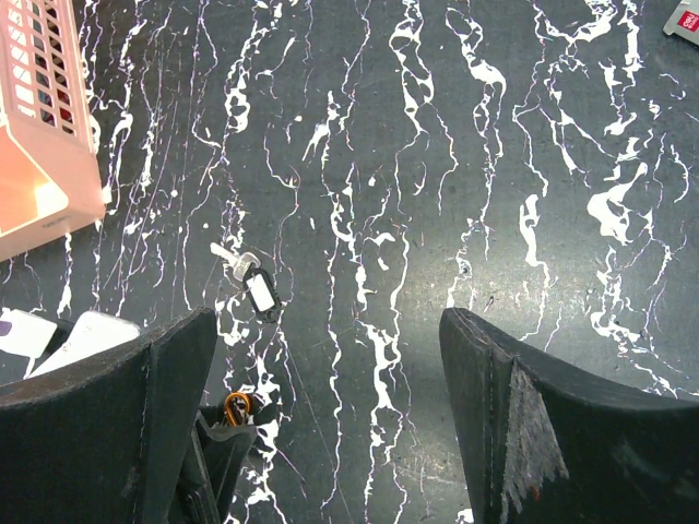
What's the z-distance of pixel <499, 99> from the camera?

About 32.7 cm from the camera.

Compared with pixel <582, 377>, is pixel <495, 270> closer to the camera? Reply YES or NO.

NO

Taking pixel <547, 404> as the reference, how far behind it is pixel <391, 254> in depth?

Pixel <391, 254> is farther by 26.2 cm.

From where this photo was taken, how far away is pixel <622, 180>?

It's roughly 29.7 cm from the lens.

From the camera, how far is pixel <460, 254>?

32.1 cm or so.

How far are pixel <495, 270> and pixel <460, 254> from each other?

About 2.7 cm.

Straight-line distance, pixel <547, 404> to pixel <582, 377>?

They're about 1.6 cm apart.

